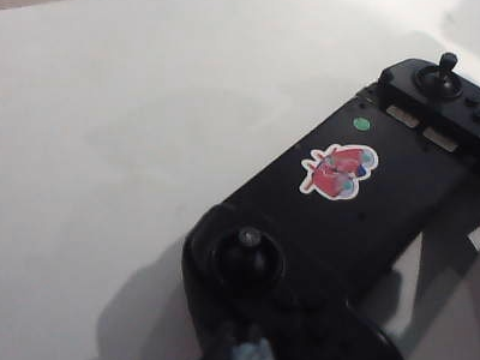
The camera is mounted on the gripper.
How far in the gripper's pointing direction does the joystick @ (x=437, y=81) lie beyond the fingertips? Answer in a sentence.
Looking down the gripper's axis, the fingertips are behind the joystick @ (x=437, y=81) by 9.5 inches.
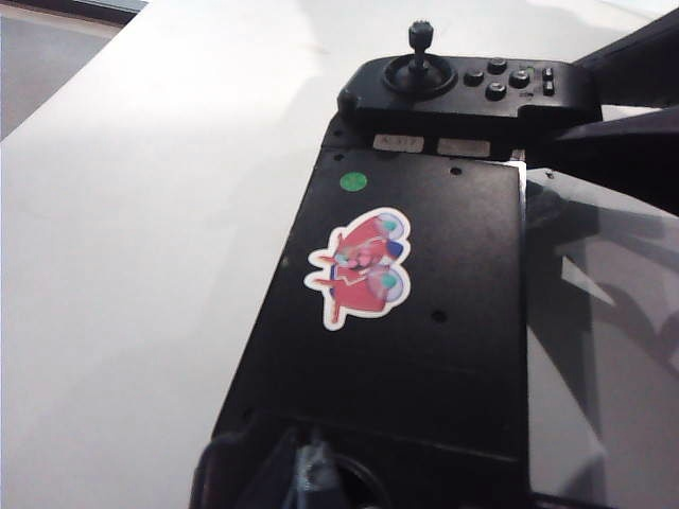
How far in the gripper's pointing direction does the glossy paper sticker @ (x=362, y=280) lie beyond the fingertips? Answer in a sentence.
Looking down the gripper's axis, the fingertips are behind the glossy paper sticker @ (x=362, y=280) by 2.6 inches.
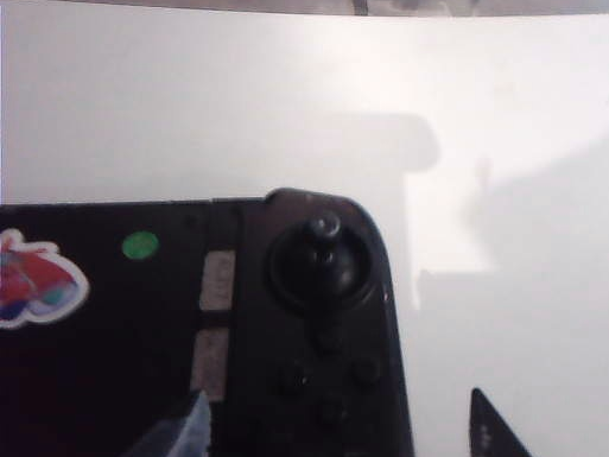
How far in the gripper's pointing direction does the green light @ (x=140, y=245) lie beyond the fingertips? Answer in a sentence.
Looking down the gripper's axis, the fingertips are behind the green light @ (x=140, y=245) by 2.6 inches.
